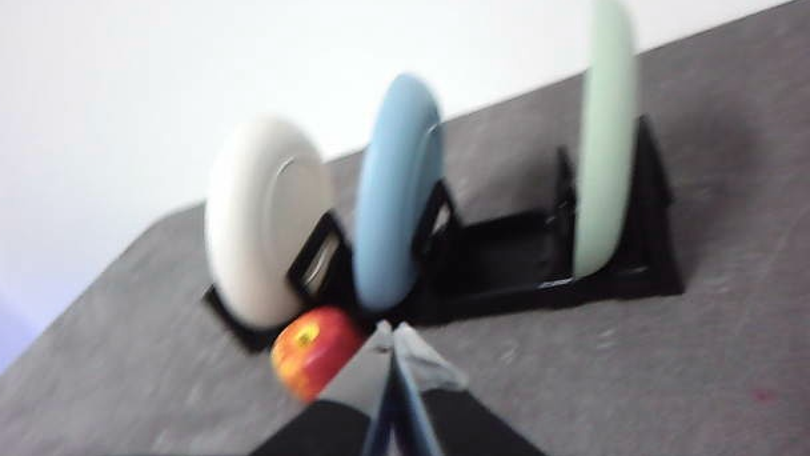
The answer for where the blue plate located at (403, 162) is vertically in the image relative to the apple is up.
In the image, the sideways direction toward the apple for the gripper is left.
